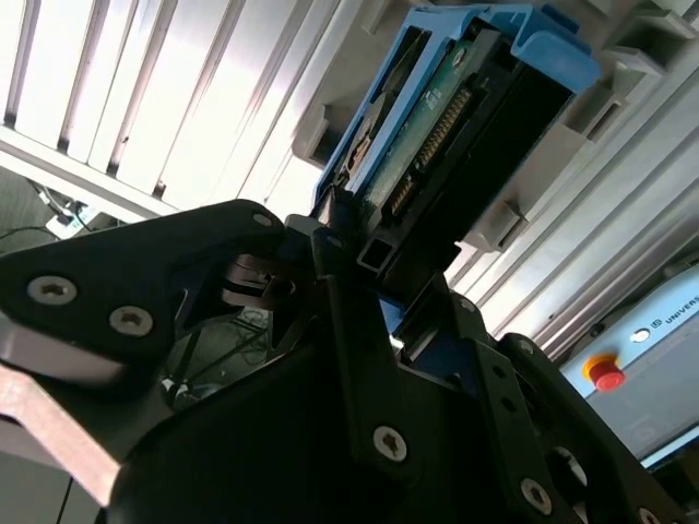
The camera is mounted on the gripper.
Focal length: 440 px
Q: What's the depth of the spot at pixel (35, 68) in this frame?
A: 32.0 cm
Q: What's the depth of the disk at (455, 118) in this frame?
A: 10.6 cm
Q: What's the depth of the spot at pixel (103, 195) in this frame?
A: 37.3 cm
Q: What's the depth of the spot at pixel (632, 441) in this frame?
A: 51.4 cm
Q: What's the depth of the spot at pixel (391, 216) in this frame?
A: 11.8 cm
